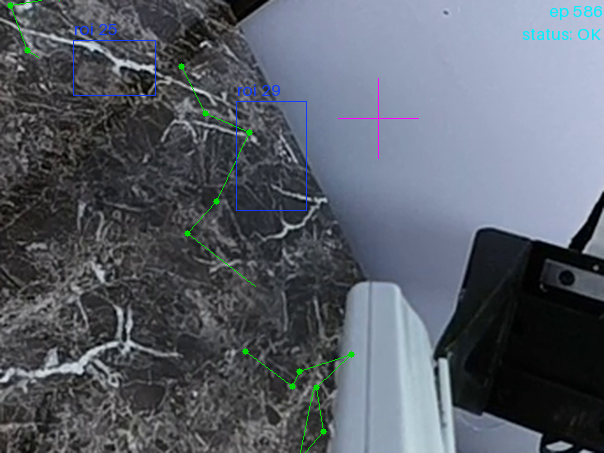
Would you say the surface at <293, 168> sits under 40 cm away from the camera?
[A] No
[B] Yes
[A]
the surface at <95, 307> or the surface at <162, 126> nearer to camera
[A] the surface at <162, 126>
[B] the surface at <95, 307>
[B]
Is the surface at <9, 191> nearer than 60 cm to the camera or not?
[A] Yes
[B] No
[A]
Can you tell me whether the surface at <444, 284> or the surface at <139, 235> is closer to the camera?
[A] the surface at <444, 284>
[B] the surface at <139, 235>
[B]
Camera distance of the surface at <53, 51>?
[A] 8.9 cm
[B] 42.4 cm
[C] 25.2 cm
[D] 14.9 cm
[B]
